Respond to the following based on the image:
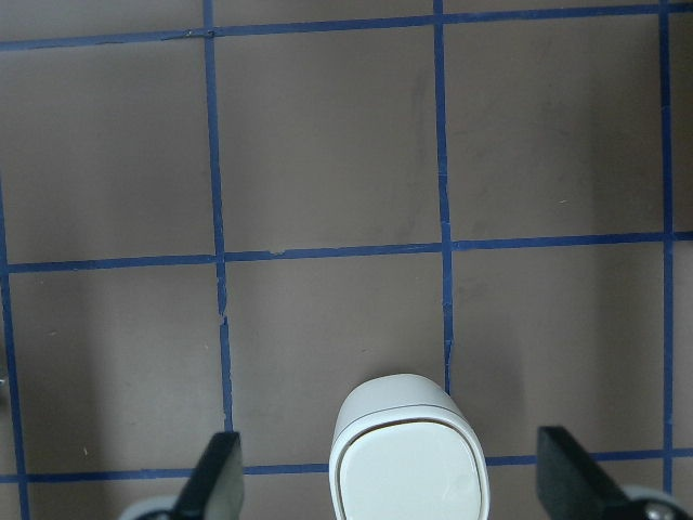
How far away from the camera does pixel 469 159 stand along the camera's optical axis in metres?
0.528

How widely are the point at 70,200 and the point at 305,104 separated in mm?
271

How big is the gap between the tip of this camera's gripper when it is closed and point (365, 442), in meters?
0.268

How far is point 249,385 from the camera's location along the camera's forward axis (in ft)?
1.797

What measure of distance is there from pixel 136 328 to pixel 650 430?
0.572 meters

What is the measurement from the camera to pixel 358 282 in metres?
0.539

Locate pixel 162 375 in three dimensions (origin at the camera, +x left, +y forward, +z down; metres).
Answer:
(0.208, 0.547, 0.130)

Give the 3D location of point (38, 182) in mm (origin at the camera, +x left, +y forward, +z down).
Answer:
(335, 531, -79)

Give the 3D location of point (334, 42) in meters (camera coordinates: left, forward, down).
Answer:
(0.020, 0.520, -0.222)

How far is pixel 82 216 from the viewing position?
53.3 cm

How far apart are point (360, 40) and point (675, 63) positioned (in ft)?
1.082

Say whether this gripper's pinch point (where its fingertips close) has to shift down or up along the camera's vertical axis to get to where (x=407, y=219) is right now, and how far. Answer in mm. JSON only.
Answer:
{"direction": "up", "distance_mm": 100}

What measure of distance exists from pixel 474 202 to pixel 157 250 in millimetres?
343

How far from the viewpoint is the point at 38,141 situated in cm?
52.7

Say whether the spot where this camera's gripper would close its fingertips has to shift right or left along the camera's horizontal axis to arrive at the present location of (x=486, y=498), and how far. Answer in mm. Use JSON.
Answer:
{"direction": "right", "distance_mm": 100}

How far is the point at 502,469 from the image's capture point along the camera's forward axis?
55.1cm

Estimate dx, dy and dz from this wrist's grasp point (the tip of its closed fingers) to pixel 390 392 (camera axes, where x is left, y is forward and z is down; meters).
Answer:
(-0.025, 0.324, 0.071)

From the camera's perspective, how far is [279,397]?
54.9cm

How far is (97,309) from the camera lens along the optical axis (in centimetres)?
54.2

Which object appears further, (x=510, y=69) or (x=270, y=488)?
(x=270, y=488)

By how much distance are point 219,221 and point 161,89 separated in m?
0.150

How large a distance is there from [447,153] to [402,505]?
0.340 m

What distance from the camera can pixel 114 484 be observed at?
1.827 ft
